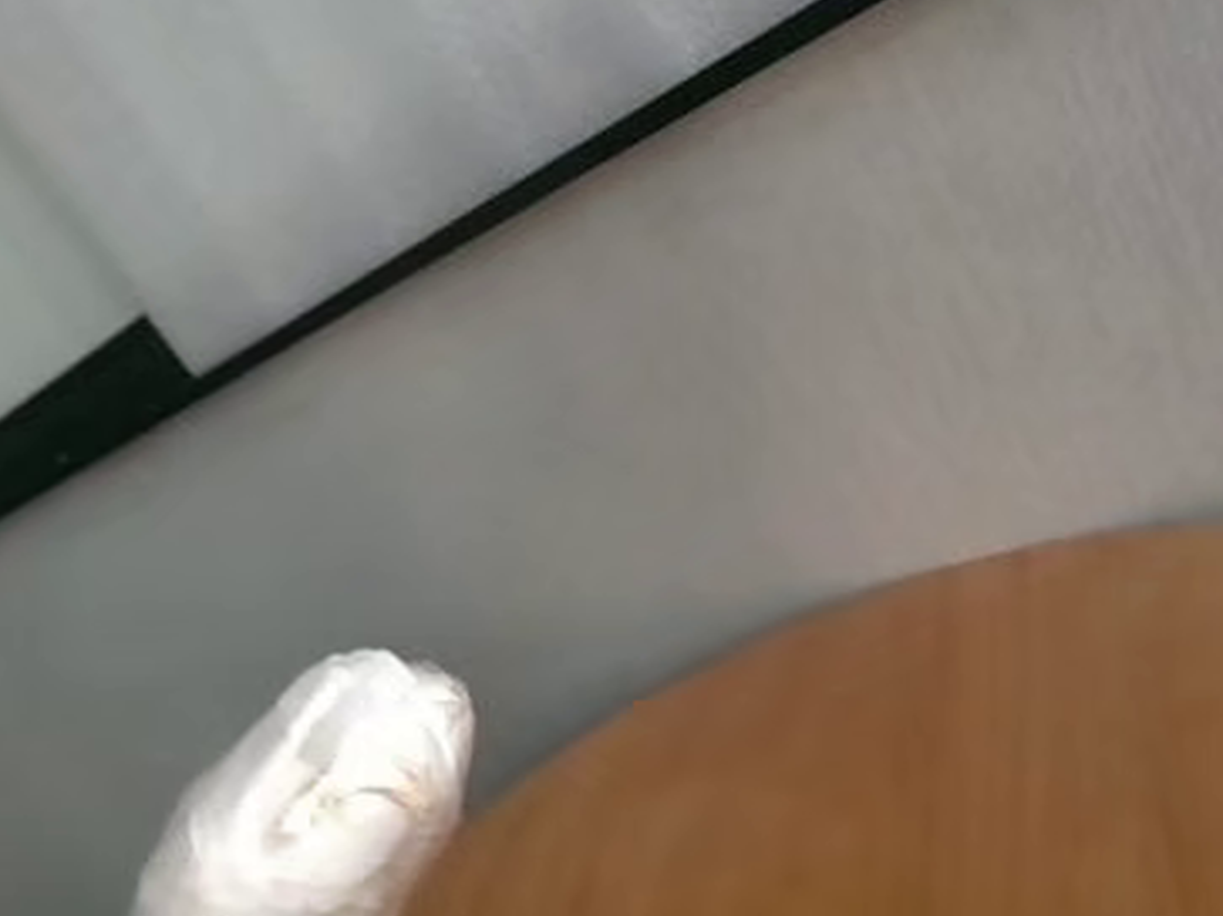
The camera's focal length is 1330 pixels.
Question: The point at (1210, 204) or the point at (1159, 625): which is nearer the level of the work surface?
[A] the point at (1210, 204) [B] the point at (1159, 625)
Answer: B

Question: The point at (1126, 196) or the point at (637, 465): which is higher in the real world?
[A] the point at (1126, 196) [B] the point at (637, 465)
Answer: A

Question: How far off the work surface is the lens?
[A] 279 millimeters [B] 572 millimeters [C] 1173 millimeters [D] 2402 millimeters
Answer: A

